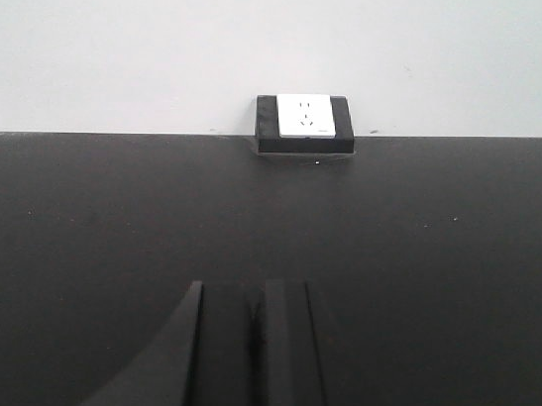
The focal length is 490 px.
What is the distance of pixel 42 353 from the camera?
13.19 inches

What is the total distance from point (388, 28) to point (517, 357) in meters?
0.546

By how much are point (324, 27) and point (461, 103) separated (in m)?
0.264

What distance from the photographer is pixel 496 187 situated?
64.2cm

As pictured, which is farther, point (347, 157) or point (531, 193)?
point (347, 157)

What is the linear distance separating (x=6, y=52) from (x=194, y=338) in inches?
30.52

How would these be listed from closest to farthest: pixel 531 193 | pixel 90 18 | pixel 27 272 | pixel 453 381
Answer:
pixel 453 381, pixel 27 272, pixel 531 193, pixel 90 18

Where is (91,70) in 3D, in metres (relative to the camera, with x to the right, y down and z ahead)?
(-0.275, -0.204, 0.744)

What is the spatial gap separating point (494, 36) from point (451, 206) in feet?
1.143

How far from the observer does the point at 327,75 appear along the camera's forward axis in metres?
0.780

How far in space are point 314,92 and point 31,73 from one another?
440 millimetres

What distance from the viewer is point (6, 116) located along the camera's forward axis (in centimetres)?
76.2

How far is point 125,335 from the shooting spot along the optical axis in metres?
0.356

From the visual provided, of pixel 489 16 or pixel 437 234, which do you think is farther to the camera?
pixel 489 16

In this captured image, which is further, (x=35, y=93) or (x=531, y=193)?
(x=35, y=93)

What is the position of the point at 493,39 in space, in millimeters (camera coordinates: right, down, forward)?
(345, -255, 773)

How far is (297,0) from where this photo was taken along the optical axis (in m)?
0.724

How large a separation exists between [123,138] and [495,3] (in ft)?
1.972

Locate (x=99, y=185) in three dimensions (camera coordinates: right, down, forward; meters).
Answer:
(-0.208, -0.021, 0.591)

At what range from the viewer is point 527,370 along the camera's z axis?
1.140 feet

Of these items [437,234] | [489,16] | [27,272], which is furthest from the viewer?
[489,16]

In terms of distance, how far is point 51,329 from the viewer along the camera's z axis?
1.174 feet

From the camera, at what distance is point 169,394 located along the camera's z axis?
0.077 meters
